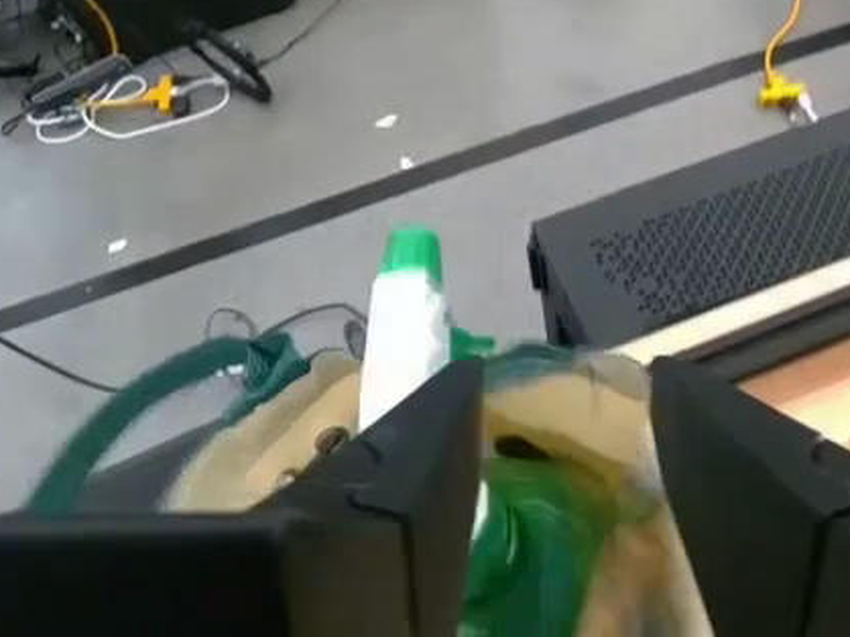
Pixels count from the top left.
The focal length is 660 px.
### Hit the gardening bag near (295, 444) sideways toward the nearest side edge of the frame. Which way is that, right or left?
Left

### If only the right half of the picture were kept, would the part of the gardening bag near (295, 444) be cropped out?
Yes

